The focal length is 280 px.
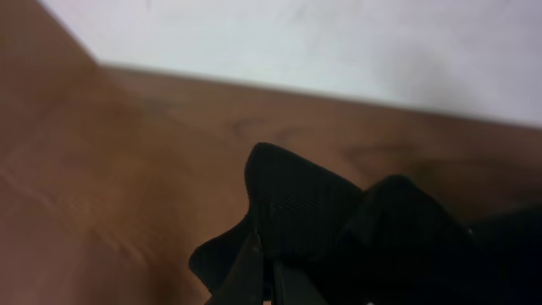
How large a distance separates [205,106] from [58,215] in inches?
12.86

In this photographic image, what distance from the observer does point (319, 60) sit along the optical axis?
1.345 feet

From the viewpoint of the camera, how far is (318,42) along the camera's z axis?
15.15 inches

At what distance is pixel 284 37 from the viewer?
40.3 cm

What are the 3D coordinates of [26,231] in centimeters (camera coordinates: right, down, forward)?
(-42.9, 14.3, 48.3)

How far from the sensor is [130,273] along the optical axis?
1.266 ft

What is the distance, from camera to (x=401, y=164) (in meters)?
0.366

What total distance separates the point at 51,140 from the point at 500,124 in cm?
84.1

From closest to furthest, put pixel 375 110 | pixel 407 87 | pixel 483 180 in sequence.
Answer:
pixel 483 180 → pixel 407 87 → pixel 375 110

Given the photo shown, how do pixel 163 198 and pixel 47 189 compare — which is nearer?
pixel 163 198

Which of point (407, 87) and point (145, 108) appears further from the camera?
point (145, 108)

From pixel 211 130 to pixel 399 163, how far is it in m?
0.313

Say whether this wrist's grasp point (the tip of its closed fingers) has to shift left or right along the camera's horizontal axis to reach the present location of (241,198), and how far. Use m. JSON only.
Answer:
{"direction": "left", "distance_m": 0.039}

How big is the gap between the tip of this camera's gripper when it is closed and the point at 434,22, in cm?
32.2

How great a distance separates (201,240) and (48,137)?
19.86 inches

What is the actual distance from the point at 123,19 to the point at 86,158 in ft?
0.937

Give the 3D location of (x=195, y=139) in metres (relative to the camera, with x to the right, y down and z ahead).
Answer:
(-0.132, -0.022, 0.497)

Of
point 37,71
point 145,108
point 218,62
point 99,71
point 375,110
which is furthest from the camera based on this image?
point 99,71

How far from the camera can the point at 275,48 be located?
16.84 inches

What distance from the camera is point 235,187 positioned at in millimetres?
417

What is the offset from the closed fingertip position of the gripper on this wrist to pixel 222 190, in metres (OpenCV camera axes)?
(-0.070, 0.025, 0.326)

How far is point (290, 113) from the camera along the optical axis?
1.539 feet

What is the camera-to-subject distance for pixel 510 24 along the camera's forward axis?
26.9cm

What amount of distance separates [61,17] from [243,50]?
1.602 feet

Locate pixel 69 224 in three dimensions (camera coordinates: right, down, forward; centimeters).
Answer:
(-34.1, 12.6, 46.5)

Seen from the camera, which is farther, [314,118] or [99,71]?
[99,71]

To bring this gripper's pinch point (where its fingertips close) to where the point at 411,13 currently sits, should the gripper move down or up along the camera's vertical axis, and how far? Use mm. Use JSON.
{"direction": "up", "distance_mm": 186}
